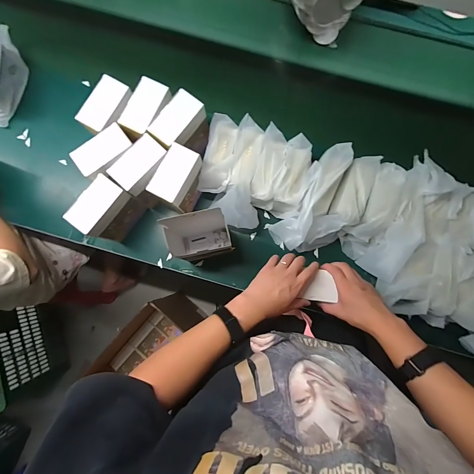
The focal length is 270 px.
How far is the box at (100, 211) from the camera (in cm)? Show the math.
Edges: (121, 188), (83, 234)
Physical span ≈ 14.1 cm
Apparent span = √((121 − 83)² + (234 − 188)²) = 60 px
Depth = focal length × physical span ÷ apparent span = 270 × 14.1 ÷ 60 = 63.5 cm
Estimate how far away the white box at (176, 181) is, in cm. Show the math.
Edges: (198, 153), (167, 204)
Physical span ≈ 14.2 cm
Apparent span = √((198 − 167)² + (204 − 153)²) = 60 px
Depth = focal length × physical span ÷ apparent span = 270 × 14.2 ÷ 60 = 63.9 cm
